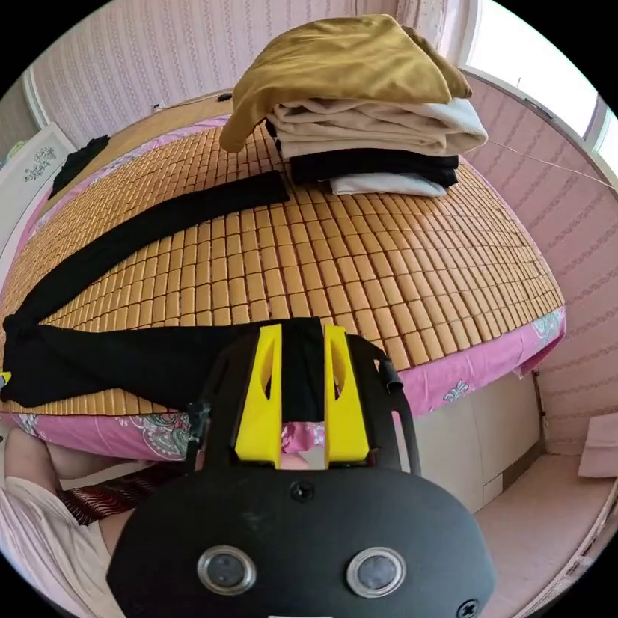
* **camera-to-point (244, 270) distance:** 24 cm
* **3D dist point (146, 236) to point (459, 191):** 59 cm
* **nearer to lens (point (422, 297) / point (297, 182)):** Point (422, 297)
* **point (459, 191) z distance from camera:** 34 cm
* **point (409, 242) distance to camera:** 26 cm
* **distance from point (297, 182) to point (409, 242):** 18 cm
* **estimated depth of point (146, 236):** 27 cm
